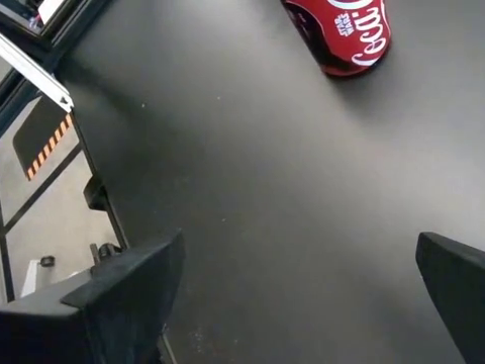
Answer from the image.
Gripper aimed at the red can, within 1.8 inches? nope
Tell me whether the jaws would still fall short of the red can once pushed 3 inches along their axis. yep
